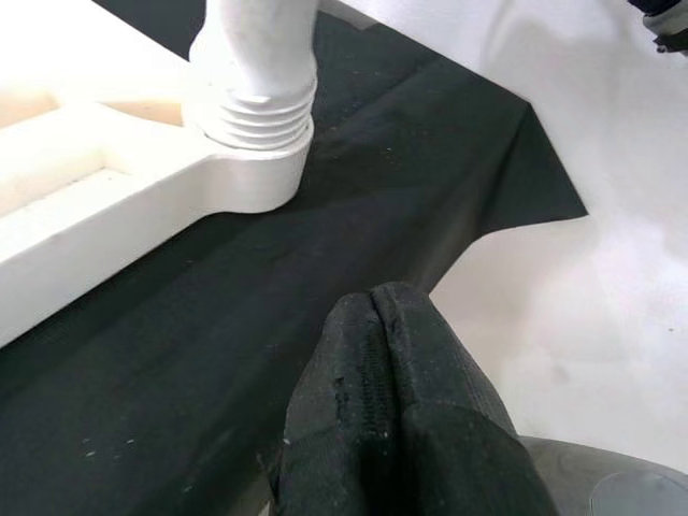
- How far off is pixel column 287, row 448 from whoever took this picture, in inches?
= 2.5
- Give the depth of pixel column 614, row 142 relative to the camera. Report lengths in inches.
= 12.6
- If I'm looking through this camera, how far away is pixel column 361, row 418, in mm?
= 60
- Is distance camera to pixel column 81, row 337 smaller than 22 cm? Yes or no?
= yes
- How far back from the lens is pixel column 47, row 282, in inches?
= 5.2
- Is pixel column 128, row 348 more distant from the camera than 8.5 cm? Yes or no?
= yes
